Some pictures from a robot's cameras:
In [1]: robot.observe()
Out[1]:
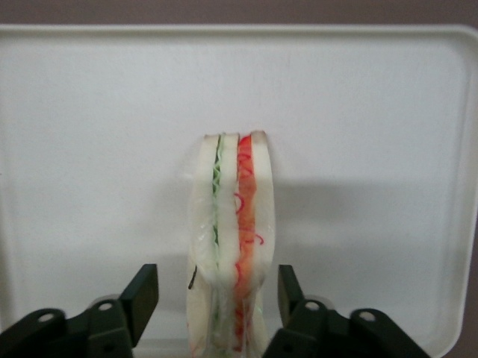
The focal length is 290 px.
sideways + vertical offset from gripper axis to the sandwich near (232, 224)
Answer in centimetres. The lateral and vertical move bringing the gripper in line with the sandwich near (232, 224) is 0.7 cm right and 2.8 cm up.
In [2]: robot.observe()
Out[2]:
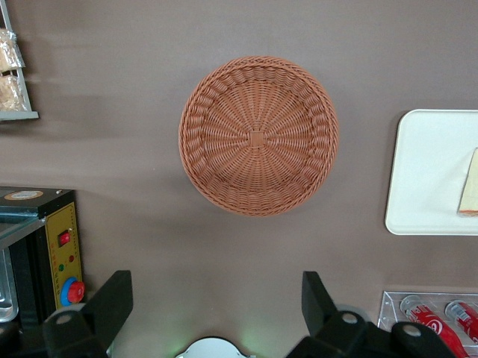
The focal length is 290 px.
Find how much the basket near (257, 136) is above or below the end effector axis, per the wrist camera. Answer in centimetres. In the end effector frame, the vertical misalignment between the approach axis and the basket near (257, 136) is 7.5 cm up.
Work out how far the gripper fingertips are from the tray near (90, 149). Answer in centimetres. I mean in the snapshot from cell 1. Distance from the claw tips to the tray near (90, 149) is estimated at 14.0 cm.
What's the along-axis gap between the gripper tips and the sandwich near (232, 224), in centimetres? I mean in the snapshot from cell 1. Moving straight along its axis, the tool tip reaches the level of the sandwich near (232, 224) after 0.7 cm.
